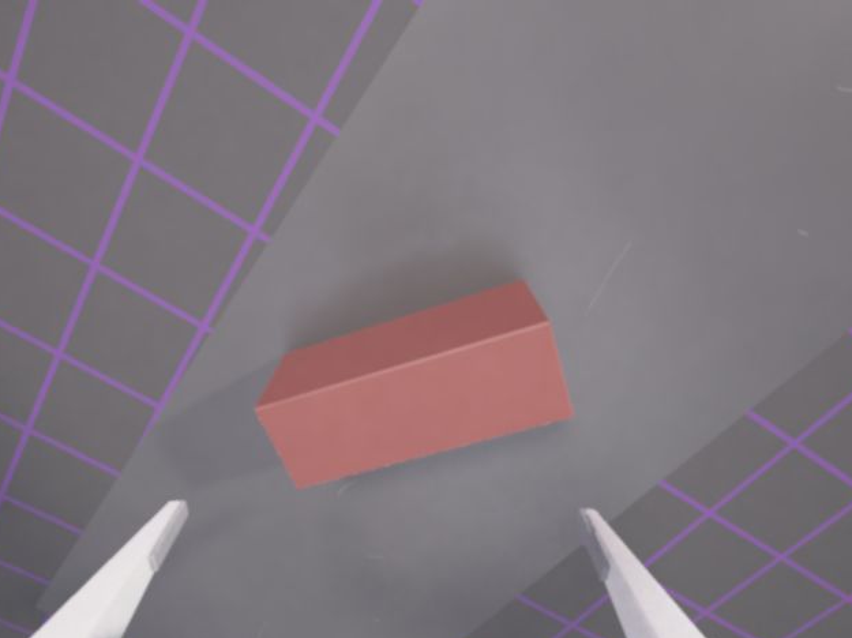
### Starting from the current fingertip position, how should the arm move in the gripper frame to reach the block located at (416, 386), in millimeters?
right 10 mm; up 14 mm; forward 43 mm

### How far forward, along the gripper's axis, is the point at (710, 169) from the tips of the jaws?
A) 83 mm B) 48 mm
A

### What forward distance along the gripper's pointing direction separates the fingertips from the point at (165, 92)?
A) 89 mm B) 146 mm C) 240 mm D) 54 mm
A

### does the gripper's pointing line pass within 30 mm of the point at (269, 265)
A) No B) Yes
A

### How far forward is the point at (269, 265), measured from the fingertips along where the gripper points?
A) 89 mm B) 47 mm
A

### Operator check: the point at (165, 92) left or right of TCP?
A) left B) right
A

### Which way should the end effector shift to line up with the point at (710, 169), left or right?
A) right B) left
A

